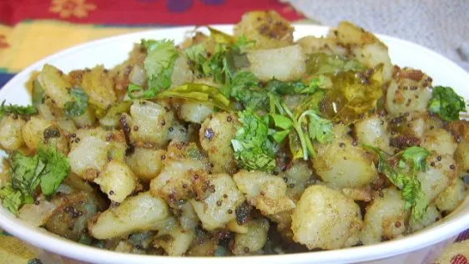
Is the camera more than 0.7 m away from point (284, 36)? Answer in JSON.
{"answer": false}

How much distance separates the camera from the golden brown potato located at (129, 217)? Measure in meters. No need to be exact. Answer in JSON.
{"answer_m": 0.36}

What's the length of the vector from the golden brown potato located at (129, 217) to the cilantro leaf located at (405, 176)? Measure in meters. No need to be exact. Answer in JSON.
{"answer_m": 0.12}

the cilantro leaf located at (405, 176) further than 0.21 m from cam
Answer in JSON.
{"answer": true}

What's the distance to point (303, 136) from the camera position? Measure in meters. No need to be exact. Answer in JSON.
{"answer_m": 0.38}

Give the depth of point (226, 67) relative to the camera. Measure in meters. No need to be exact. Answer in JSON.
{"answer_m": 0.42}

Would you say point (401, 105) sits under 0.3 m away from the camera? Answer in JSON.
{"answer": false}

